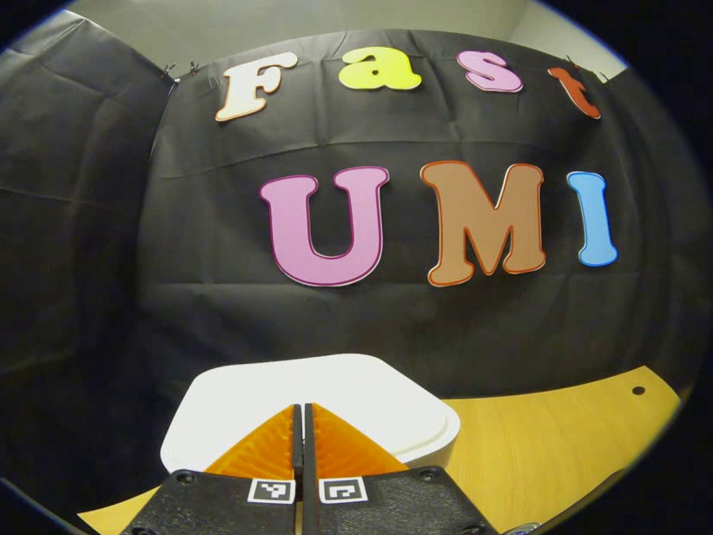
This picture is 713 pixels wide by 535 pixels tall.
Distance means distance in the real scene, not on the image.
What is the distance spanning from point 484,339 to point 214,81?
1215 millimetres

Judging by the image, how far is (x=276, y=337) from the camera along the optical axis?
659mm

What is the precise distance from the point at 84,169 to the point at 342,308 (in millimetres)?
743

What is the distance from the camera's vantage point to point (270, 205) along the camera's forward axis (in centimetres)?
63.6

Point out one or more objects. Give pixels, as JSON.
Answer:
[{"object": "white desktop bin", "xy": [357, 397]}]

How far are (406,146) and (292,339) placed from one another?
0.603m

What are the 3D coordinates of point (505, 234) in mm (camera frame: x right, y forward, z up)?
(343, 560, 84)

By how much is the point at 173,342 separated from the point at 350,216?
643mm

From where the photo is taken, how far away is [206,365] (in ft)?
2.172

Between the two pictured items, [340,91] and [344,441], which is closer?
[344,441]

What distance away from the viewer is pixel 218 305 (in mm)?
653

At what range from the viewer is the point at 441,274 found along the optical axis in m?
0.589

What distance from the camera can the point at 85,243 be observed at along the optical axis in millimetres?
389

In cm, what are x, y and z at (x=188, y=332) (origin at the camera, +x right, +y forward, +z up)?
(-46.6, 64.8, -21.0)

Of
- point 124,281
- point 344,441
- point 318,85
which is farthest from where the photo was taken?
point 318,85

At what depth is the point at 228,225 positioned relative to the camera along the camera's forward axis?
2.163ft

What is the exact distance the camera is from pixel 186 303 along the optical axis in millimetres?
641
